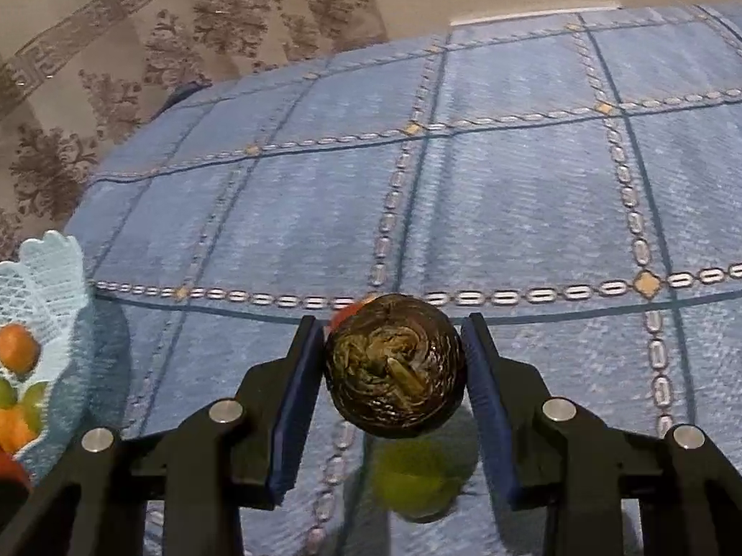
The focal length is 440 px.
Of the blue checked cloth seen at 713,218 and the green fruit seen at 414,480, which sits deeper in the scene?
blue checked cloth
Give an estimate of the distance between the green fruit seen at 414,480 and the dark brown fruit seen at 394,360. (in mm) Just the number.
53
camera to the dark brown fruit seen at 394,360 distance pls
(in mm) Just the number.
104
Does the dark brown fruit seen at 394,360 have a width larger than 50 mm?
no
